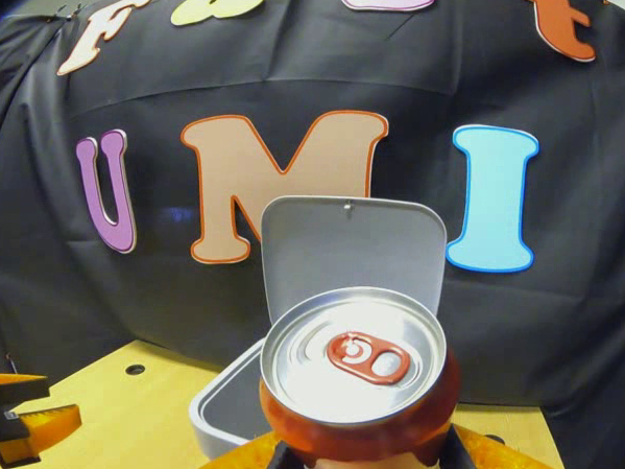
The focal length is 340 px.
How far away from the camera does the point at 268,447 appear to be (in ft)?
0.352

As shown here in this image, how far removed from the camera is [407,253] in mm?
306

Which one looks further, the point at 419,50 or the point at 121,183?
the point at 121,183

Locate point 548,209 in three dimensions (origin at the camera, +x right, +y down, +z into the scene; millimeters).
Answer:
(402, -69, 478)

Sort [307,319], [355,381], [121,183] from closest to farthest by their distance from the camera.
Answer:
1. [355,381]
2. [307,319]
3. [121,183]

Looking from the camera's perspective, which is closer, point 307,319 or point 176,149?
point 307,319

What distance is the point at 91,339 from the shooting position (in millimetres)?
760

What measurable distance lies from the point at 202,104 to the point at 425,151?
1.368 feet

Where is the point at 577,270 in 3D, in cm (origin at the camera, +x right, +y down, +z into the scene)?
(46.4, 5.0, 45.3)

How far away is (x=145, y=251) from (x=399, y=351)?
681 mm

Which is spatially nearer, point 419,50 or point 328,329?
point 328,329

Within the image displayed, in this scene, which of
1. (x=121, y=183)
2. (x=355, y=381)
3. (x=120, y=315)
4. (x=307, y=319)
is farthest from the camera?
(x=120, y=315)

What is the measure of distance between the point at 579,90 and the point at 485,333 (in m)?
0.588

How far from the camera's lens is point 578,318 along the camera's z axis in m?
0.449

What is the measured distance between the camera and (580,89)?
1.436 feet

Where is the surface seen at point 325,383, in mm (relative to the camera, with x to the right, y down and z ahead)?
(3, 49, 89)

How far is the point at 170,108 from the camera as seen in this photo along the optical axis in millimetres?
581

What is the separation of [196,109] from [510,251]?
640mm

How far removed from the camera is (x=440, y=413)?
3.31 inches

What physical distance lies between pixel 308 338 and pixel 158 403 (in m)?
0.662

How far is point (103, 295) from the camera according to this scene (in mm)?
729

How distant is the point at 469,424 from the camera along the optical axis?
0.477 metres

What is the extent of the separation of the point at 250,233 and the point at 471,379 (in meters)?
0.513
